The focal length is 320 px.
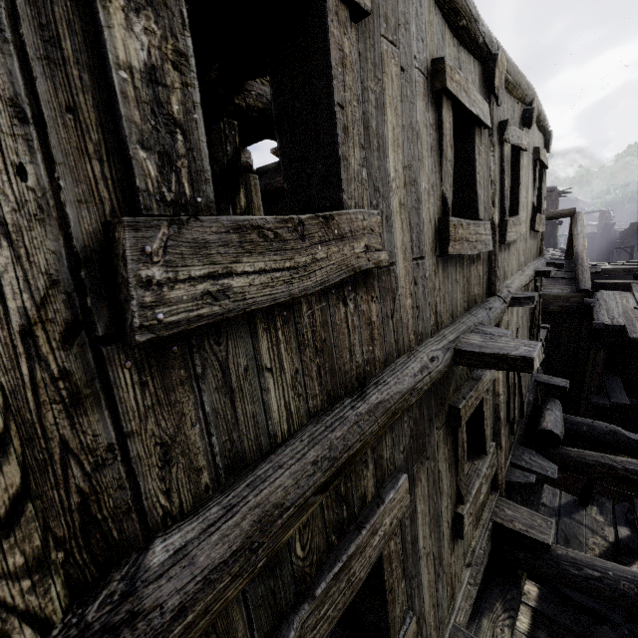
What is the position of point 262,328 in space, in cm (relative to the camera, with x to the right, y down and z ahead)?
(-21, 4, 120)

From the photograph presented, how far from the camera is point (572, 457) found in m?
5.35

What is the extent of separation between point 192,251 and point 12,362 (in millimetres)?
458

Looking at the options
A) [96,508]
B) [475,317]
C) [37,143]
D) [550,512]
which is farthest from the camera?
[550,512]

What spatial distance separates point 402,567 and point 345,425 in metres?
1.40

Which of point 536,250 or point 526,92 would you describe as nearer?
point 526,92

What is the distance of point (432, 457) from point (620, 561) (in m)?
7.27

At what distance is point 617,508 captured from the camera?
783cm

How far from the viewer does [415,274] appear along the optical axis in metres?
2.22

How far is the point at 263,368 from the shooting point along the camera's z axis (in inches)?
47.4

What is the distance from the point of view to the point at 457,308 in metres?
3.01

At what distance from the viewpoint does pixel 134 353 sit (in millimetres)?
855

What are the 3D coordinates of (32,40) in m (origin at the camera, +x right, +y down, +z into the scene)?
(-0.62, -0.60, 0.69)

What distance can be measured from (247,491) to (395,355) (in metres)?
1.25

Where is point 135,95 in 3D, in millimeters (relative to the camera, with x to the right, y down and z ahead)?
(-462, -562, 801)

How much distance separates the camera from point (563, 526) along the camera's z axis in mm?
7297

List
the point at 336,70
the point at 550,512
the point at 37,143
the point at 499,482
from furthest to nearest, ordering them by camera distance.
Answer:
1. the point at 550,512
2. the point at 499,482
3. the point at 336,70
4. the point at 37,143

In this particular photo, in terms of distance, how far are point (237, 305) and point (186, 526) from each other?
0.67 m

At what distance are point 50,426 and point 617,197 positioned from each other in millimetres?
105672

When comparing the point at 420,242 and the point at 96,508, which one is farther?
the point at 420,242

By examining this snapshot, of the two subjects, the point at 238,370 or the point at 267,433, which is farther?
the point at 267,433

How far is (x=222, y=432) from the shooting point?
1075mm

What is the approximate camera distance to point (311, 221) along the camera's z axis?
4.24 ft
